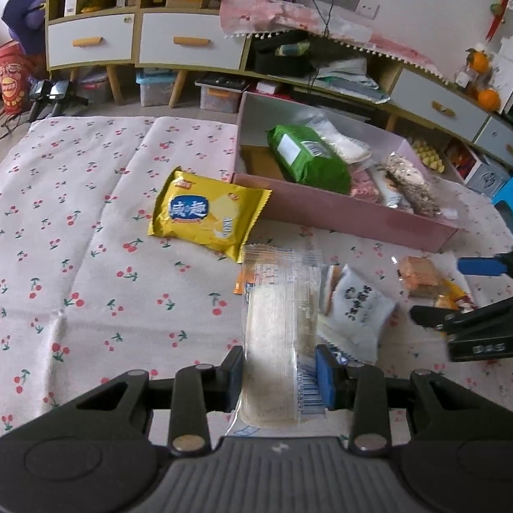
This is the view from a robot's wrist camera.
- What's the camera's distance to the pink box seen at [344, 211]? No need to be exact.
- 11 inches
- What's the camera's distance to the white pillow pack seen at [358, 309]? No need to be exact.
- 9 inches
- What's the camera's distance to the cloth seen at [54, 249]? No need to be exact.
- 8 inches
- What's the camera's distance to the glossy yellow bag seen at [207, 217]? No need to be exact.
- 9 inches
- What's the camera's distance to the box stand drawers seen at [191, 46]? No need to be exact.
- 30 inches
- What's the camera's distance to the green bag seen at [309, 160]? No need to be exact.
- 11 inches
